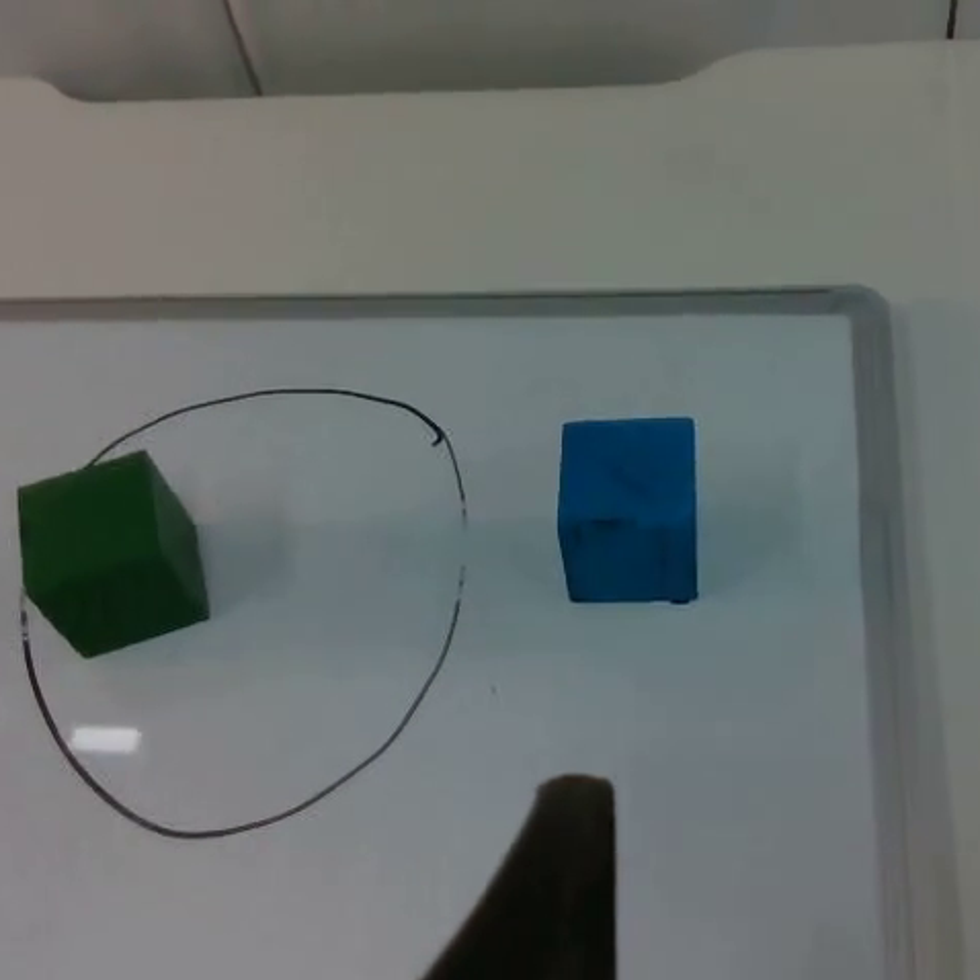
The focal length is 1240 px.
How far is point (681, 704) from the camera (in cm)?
44.7
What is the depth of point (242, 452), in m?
0.538
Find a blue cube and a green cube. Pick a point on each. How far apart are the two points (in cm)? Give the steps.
Blue cube: at (628, 511), depth ≈ 43.6 cm
Green cube: at (111, 550), depth ≈ 44.6 cm
Offset across the image ≈ 18.4 cm
Depth offset = 44.6 − 43.6 = 1.0 cm
Straight-line distance = √(offset across the image² + depth offset²) = √(18.4² + 1.0²) = 18.4 cm
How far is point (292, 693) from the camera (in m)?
0.464
